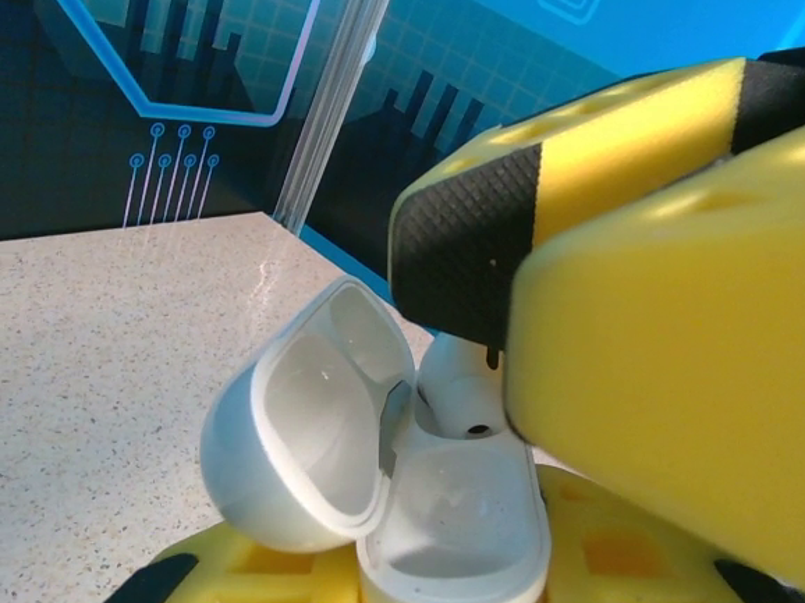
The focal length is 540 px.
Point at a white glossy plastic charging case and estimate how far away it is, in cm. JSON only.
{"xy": [326, 454], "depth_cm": 6.1}
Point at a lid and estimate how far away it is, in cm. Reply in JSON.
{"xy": [332, 383], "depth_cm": 7.1}
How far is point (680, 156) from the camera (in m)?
0.083
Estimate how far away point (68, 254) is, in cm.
56.7
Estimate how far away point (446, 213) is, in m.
0.069
